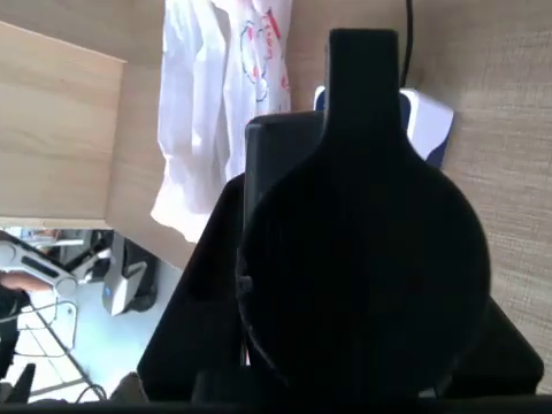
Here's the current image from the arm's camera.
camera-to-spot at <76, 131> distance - 70.3 cm
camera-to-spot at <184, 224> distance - 41.2 cm
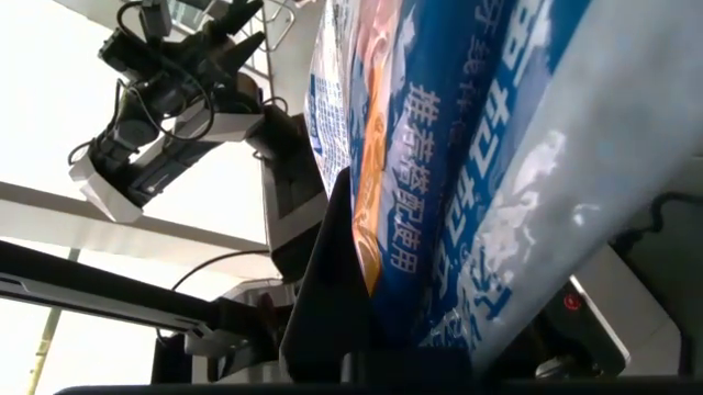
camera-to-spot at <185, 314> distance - 37.6 cm
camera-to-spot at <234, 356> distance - 41.2 cm
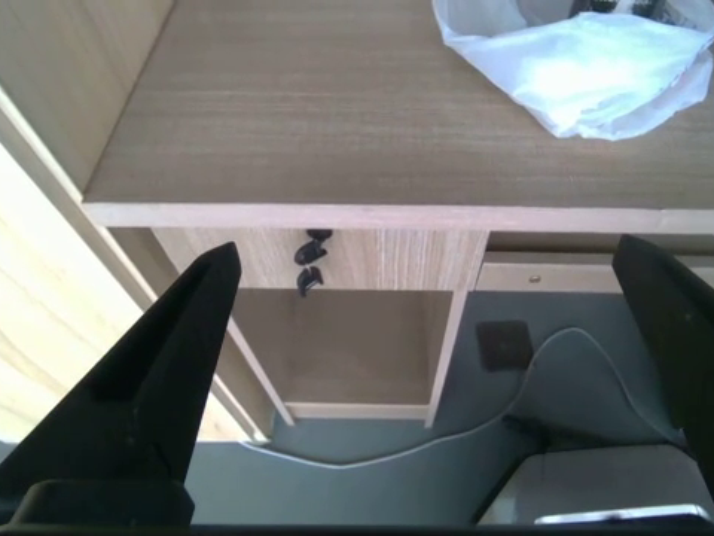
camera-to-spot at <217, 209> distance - 35.2 cm
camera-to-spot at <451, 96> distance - 41.1 cm
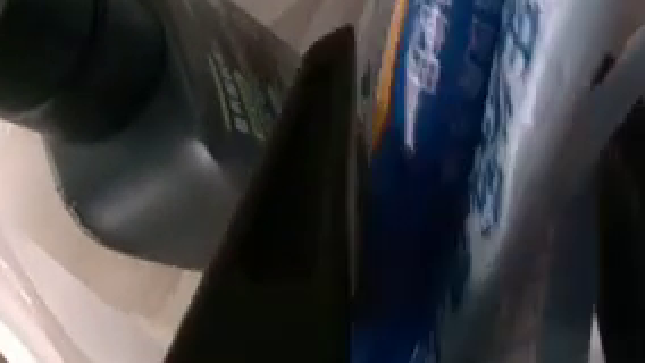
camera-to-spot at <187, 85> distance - 14.1 cm
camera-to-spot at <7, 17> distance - 12.1 cm
